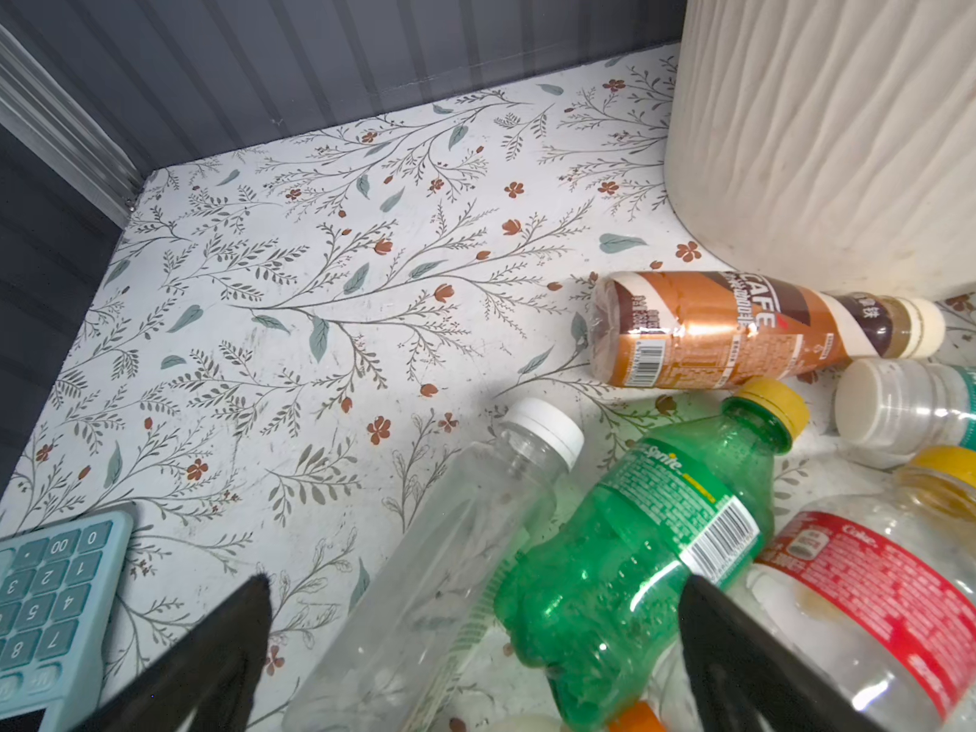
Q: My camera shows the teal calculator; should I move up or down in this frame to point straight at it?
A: down
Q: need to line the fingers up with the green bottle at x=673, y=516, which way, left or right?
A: right
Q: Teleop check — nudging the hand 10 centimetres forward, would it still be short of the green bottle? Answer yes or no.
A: no
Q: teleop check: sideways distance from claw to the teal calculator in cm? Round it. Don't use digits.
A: left by twenty-five centimetres
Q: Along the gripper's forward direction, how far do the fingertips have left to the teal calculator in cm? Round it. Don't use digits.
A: seven centimetres
